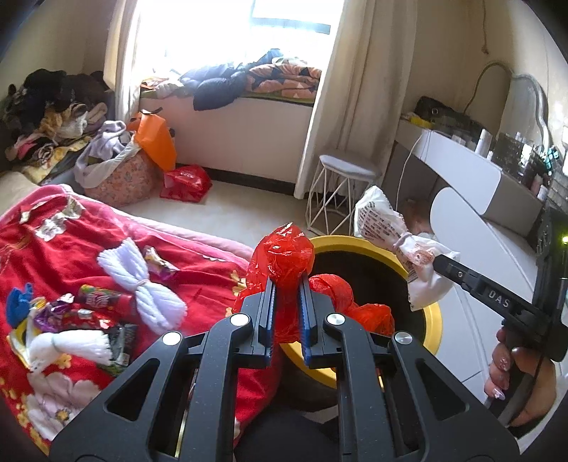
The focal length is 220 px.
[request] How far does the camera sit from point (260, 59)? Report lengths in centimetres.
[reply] Close to 113.6 cm.
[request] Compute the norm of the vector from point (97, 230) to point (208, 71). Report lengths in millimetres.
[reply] About 1396 mm.
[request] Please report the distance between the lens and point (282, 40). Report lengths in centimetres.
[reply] 112.5 cm or so.
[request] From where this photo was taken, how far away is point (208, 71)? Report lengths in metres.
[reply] Approximately 1.154 m.
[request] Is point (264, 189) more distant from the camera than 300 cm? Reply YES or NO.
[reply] NO.
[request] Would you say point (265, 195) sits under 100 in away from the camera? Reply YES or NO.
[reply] YES.
